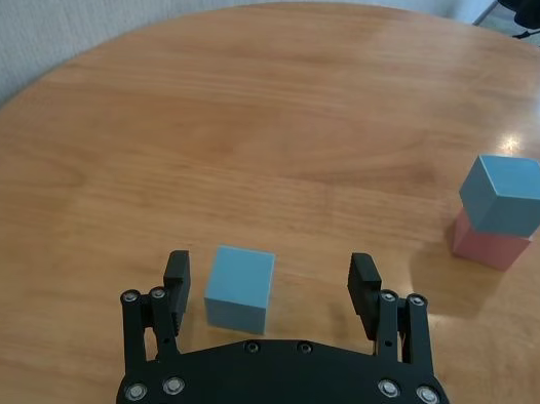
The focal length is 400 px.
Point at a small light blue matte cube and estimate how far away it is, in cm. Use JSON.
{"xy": [508, 194], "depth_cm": 19.5}
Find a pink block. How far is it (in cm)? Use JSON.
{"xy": [497, 250], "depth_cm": 22.3}
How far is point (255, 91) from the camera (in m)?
0.361
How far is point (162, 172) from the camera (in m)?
0.289
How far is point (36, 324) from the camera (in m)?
0.209
